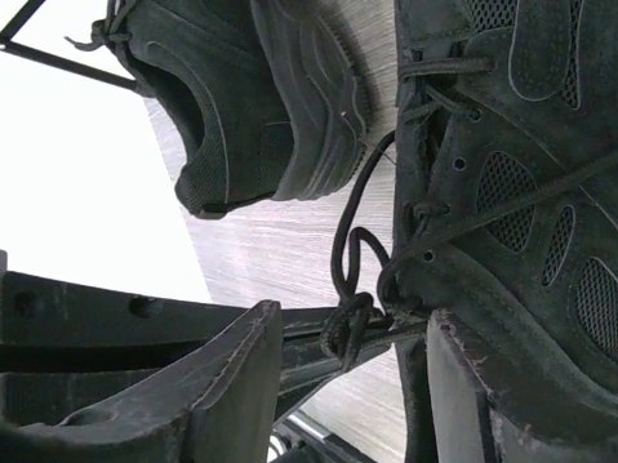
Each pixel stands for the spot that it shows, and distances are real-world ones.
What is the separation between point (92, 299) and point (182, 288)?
2.277 ft

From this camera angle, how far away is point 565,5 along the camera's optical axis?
0.15 metres

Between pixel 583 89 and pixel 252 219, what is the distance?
16.94 inches

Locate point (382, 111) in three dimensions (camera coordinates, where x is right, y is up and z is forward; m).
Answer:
(0.043, 0.069, 0.324)

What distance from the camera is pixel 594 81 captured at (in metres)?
0.15

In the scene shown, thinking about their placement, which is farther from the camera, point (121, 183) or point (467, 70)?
point (121, 183)

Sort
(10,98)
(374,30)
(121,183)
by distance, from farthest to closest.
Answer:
(121,183) → (10,98) → (374,30)

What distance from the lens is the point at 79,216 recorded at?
78.5cm

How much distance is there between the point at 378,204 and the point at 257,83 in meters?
0.11

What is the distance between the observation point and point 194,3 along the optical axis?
11.58 inches

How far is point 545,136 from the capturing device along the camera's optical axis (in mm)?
159

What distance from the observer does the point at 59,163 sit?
30.32 inches

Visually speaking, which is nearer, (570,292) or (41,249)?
(570,292)

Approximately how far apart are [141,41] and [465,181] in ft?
0.69

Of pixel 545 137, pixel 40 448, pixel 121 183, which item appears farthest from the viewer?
pixel 121 183

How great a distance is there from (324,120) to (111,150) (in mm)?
557

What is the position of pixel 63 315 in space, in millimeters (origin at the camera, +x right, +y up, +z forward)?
(-70, -24, 166)

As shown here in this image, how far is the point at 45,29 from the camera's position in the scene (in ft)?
2.01

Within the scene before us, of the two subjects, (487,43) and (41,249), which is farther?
(41,249)

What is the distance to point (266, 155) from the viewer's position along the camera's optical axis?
12.33 inches

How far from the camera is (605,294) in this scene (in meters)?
0.17

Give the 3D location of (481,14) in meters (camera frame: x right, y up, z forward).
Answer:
(0.051, 0.063, 0.161)

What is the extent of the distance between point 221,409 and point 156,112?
701 mm
